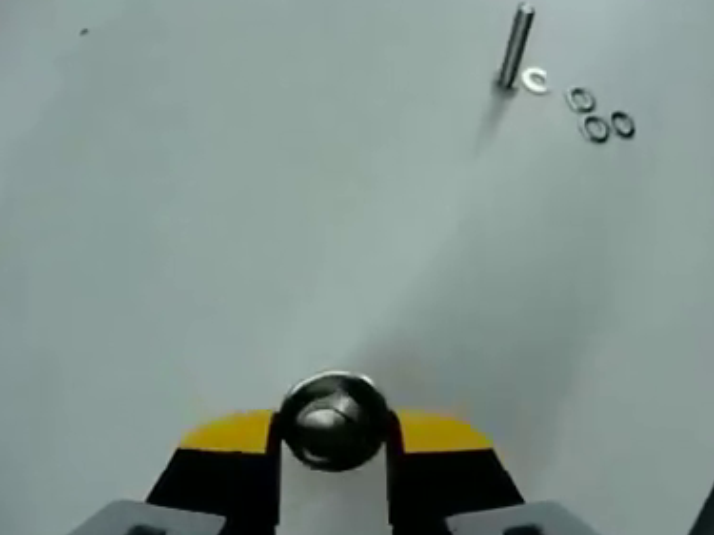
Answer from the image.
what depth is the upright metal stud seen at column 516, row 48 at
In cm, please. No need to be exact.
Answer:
17cm or so.
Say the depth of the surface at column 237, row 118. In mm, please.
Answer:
Close to 219mm.
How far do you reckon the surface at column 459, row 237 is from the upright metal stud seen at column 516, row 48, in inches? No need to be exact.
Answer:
That's roughly 4in.
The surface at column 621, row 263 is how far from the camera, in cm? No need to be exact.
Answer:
Roughly 18cm from the viewpoint.
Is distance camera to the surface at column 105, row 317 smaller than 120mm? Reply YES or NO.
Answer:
NO
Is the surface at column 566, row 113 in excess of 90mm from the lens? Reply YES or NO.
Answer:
YES
